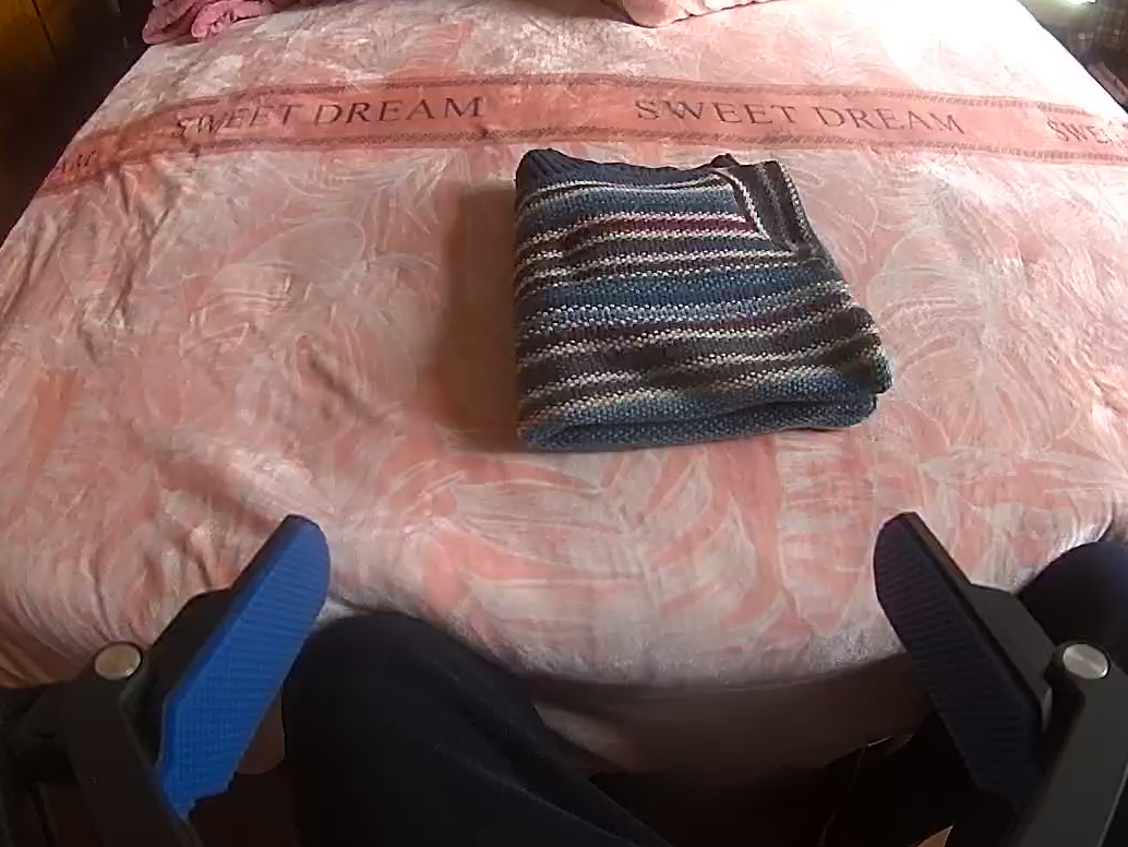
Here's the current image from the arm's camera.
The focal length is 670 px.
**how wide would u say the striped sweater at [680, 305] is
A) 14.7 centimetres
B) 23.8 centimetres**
B)

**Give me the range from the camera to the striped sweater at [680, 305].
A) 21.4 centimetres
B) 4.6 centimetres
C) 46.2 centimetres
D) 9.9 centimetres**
C)

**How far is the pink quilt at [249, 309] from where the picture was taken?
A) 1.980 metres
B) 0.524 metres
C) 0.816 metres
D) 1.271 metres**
B)

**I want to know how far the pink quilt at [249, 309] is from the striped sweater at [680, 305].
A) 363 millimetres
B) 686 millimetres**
A)

